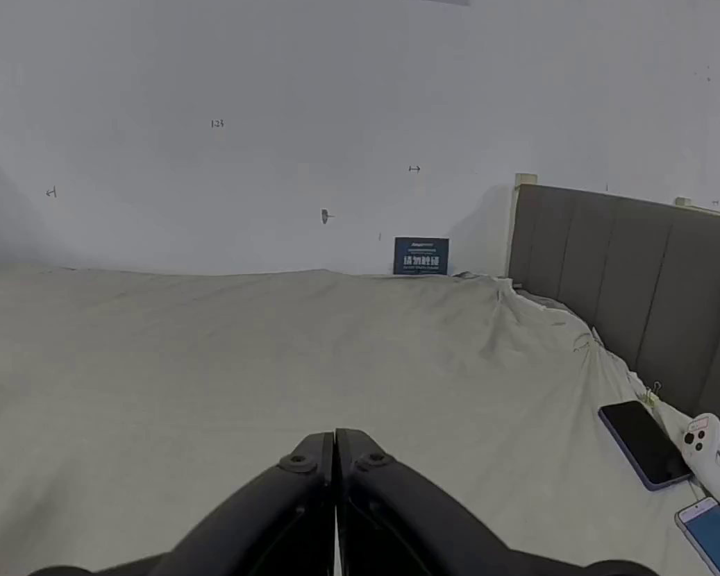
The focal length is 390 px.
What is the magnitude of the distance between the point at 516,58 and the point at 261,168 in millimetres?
902

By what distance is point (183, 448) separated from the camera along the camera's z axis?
0.424 metres

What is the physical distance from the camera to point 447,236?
4.076ft

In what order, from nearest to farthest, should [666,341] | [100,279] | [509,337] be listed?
[666,341] < [509,337] < [100,279]

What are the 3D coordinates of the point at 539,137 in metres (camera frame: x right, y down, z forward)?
(0.600, -0.490, 1.165)

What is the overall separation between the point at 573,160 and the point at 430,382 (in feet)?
3.435

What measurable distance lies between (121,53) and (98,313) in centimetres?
86.5

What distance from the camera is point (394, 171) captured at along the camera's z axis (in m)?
1.169

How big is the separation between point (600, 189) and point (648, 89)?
0.479 metres

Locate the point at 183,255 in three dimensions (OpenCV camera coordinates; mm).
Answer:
(-569, -102, 1189)

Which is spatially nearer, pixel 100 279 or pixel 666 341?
pixel 666 341

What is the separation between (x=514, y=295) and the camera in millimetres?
939

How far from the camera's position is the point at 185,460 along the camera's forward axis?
15.99 inches

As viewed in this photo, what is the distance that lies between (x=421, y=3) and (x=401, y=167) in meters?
0.544

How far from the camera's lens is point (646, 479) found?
362 mm

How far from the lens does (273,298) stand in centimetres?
95.1

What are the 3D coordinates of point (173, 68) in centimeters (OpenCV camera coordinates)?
(-58.0, -68.0, 101.1)

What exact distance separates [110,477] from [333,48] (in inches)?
46.34

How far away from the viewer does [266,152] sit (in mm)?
1120

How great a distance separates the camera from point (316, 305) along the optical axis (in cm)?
91.8

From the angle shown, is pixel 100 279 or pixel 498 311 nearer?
pixel 498 311

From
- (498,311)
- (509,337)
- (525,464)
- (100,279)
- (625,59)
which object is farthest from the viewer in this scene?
(625,59)
